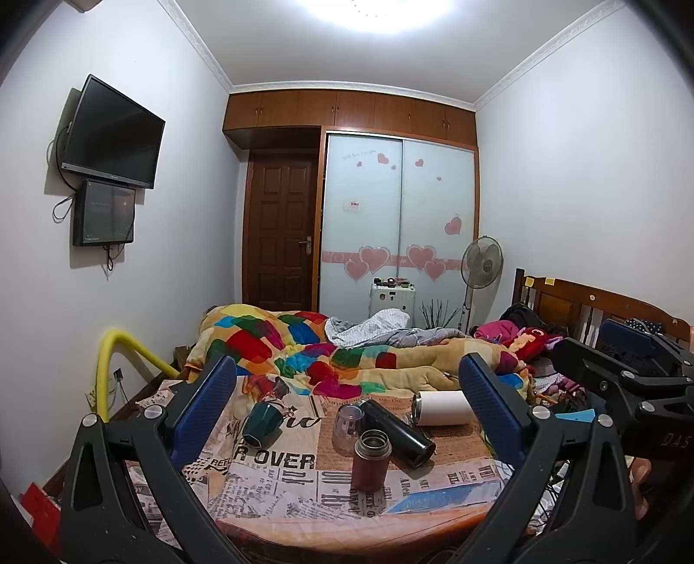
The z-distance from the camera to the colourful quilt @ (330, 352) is 110.0 centimeters.
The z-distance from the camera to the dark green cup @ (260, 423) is 46.6 centimeters.
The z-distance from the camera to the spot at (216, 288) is 248.3 centimeters.
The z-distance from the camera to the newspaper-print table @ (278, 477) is 38.2 centimeters.
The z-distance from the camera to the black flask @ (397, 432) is 45.9 centimeters.
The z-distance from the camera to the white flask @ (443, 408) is 51.5 centimeters.
